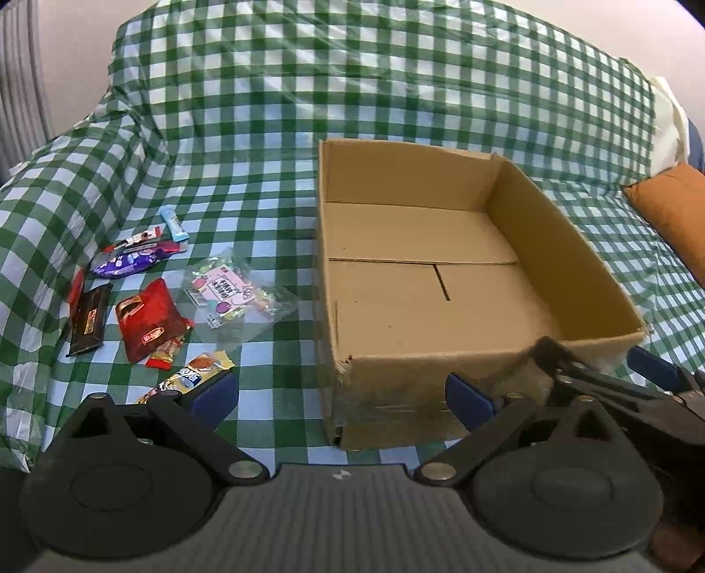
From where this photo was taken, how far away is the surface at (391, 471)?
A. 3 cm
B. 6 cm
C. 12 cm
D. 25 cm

B

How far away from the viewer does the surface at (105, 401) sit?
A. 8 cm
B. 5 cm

A

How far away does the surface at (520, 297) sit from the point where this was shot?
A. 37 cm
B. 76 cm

A

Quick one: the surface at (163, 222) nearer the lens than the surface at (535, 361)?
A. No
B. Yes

A

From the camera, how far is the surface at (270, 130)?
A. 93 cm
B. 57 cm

B

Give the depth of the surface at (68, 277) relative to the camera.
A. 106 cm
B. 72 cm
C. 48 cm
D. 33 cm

D

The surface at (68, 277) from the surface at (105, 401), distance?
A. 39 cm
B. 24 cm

A

